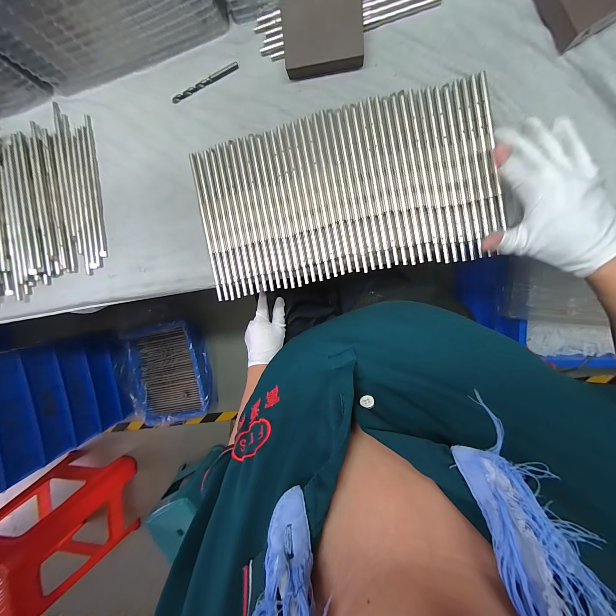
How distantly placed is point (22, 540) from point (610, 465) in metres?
1.653

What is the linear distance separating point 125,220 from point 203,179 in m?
0.144

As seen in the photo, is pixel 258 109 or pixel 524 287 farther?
pixel 524 287

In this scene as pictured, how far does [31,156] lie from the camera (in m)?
0.414

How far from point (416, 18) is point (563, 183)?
269 mm

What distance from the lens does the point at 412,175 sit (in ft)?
1.093

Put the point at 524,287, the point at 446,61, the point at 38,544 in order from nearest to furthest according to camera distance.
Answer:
the point at 446,61 → the point at 524,287 → the point at 38,544

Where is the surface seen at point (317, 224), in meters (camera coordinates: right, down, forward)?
(0.013, -0.113, 0.358)

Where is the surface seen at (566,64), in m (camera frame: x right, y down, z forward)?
(0.287, -0.271, 0.297)

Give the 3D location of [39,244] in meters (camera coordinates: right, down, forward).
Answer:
(-0.429, -0.101, 0.426)

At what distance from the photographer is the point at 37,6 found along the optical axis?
0.986 feet

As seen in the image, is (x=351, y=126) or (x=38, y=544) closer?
(x=351, y=126)

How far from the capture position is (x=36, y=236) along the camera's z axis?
0.426 m

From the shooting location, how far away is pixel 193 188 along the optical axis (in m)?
0.384

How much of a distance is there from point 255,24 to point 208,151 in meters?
0.174

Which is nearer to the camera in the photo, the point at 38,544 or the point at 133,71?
the point at 133,71

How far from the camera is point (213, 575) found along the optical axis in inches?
7.00

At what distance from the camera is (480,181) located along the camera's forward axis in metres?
0.320

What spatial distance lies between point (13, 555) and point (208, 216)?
1439 millimetres

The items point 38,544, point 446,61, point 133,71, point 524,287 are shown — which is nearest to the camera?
point 446,61

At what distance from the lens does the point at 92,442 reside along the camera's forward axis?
4.725 ft

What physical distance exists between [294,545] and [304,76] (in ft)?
1.561

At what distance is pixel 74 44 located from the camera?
13.54 inches
